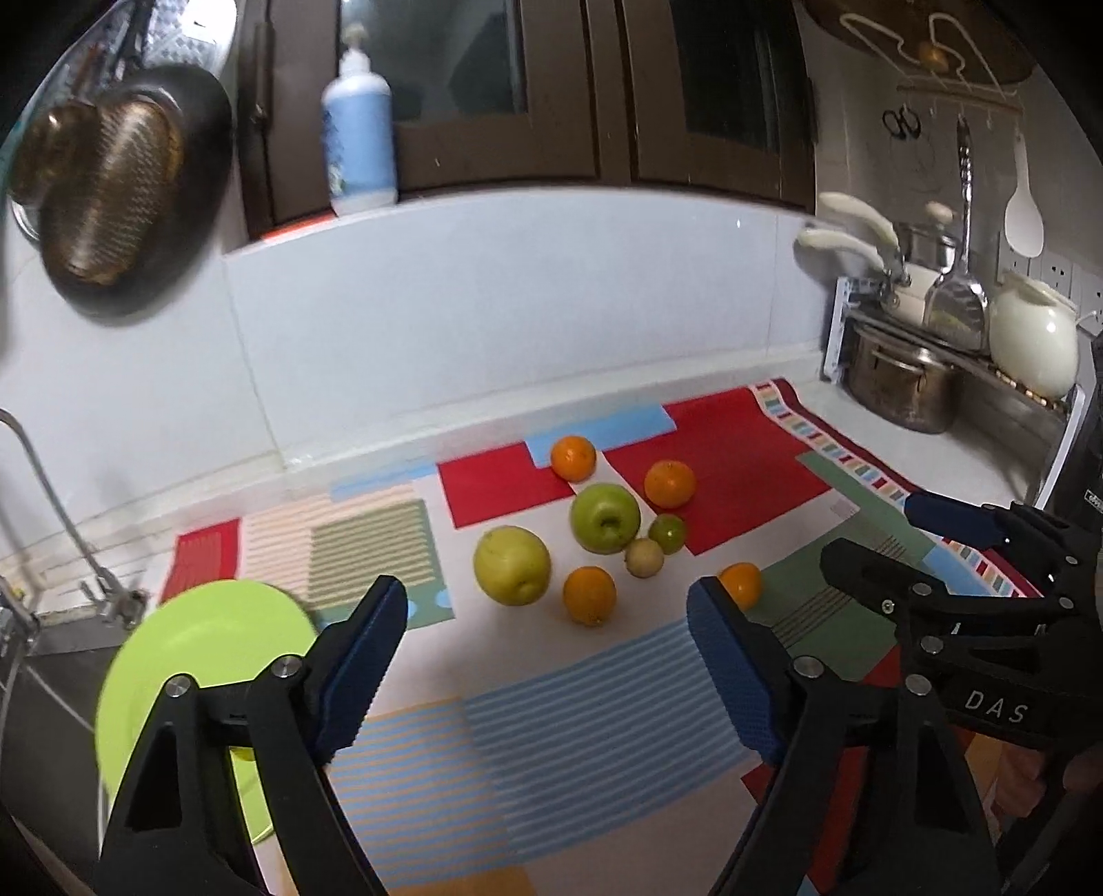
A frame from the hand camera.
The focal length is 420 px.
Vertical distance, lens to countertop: 22.1 cm
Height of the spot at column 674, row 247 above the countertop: 18.5 cm
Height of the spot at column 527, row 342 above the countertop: 10.2 cm
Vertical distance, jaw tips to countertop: 11.9 cm
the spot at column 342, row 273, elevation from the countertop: 19.8 cm
